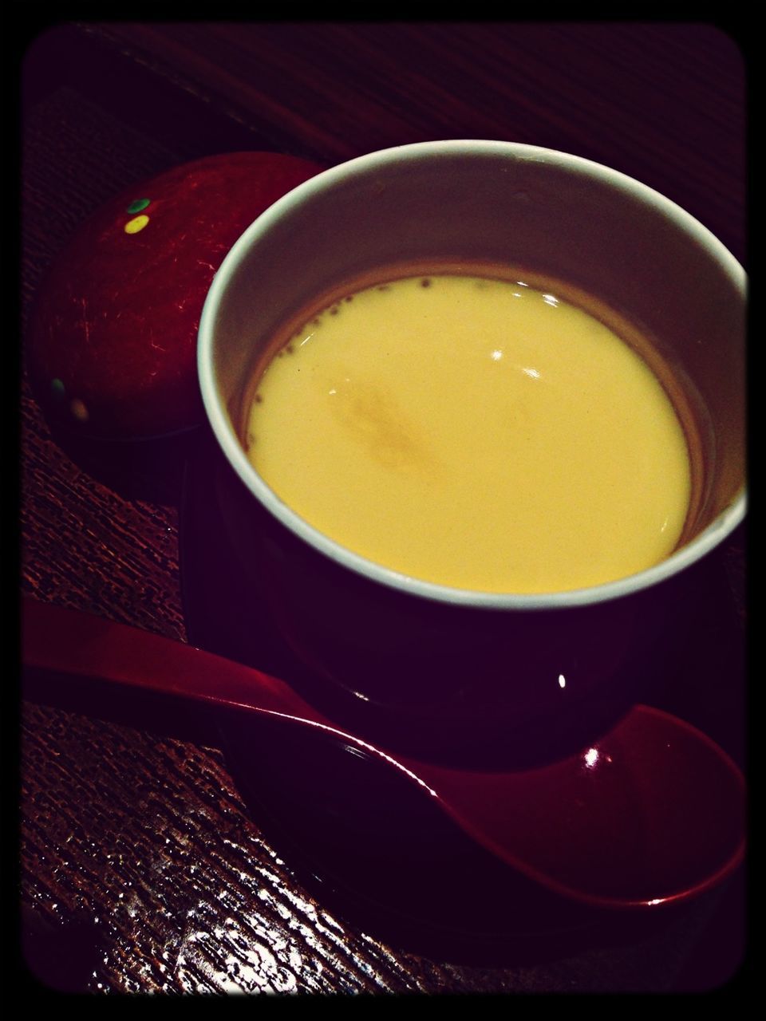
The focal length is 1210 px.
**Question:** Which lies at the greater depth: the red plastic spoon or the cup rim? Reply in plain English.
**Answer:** The farther one is the red plastic spoon.

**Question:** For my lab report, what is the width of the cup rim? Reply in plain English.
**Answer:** Something like 7.1 cm.

